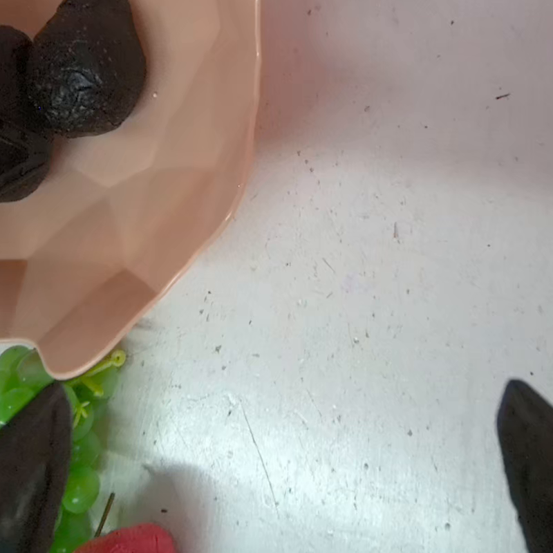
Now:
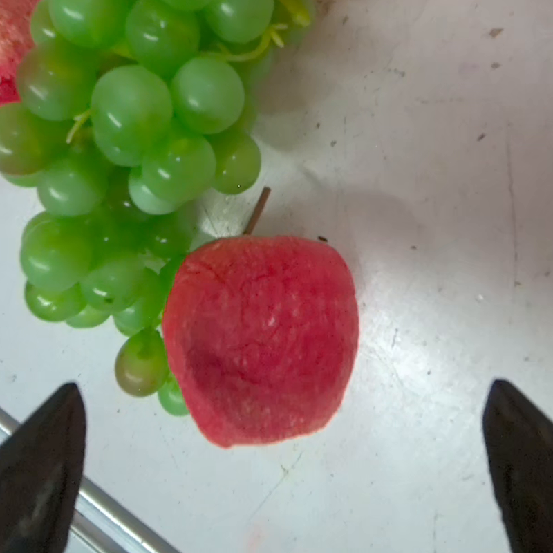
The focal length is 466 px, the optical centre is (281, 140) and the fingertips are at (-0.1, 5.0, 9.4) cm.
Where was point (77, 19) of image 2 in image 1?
out of view
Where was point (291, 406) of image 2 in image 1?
out of view
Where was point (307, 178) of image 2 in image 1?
[147, 470]
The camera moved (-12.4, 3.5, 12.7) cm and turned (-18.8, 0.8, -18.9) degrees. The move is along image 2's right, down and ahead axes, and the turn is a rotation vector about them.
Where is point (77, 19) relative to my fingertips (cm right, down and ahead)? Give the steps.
Same point in image 1: out of view, so can't triangulate
Estimated depth ≈ 11.4 cm
Right of the camera ≈ -5.0 cm
Down from the camera ≈ -2.8 cm
Offset = (right, down, depth) - fingertips = (-5.0, -2.8, 11.4) - (-0.1, 5.0, 9.4) = (-4.9, -7.8, 2.0) cm
Between the fingers? no
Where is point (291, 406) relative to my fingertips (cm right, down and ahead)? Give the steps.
Same point in image 1: out of view, so can't triangulate
Estimated depth ≈ 11.7 cm
Right of the camera ≈ 0.3 cm
Down from the camera ≈ 6.2 cm
Offset = (right, down, depth) - fingertips = (0.3, 6.2, 11.7) - (-0.1, 5.0, 9.4) = (0.4, 1.2, 2.3) cm
Between the fingers? no
